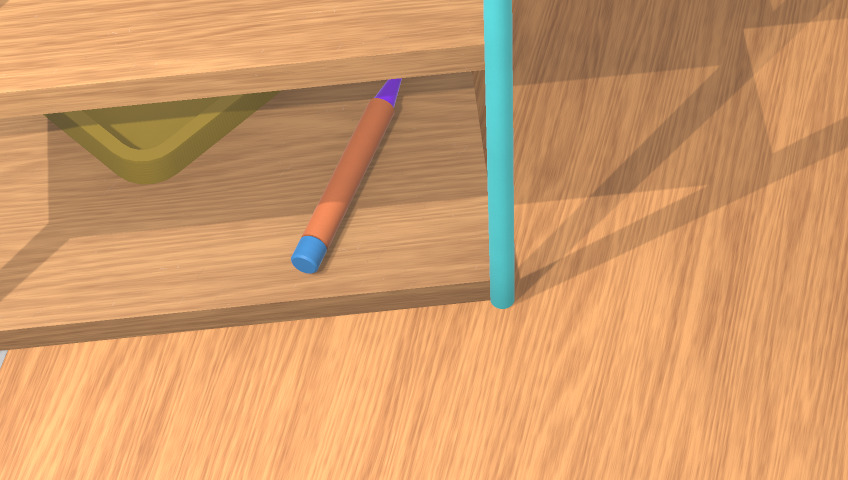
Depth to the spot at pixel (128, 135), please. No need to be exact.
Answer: That's 119 cm.
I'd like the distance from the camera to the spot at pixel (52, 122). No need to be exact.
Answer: It's about 120 cm away.
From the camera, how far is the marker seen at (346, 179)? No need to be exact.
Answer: Maybe 116 cm.
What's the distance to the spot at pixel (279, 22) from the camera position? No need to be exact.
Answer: Maybe 101 cm.
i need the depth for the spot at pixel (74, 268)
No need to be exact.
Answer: Close to 115 cm.
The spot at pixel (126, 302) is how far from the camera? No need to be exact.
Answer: Roughly 114 cm from the viewpoint.
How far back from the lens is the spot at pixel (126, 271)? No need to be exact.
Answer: Somewhere near 115 cm.
